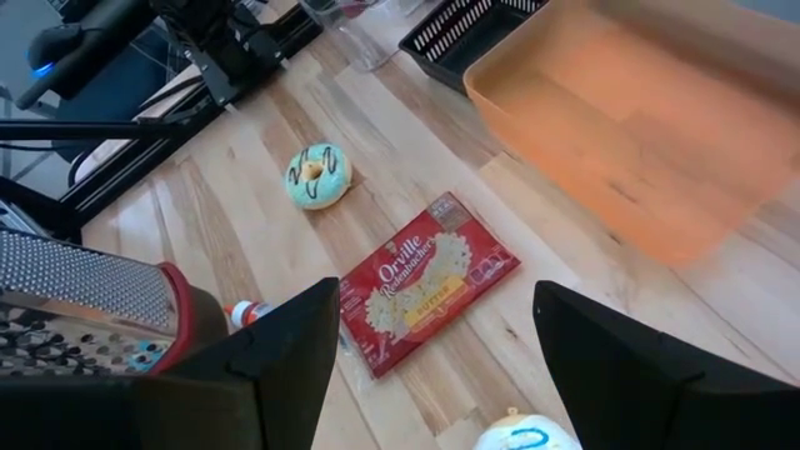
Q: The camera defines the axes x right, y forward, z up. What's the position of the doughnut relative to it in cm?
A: (-9.1, 45.5, 5.2)
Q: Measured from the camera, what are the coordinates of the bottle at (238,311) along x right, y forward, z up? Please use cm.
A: (-16.6, 41.7, -8.7)
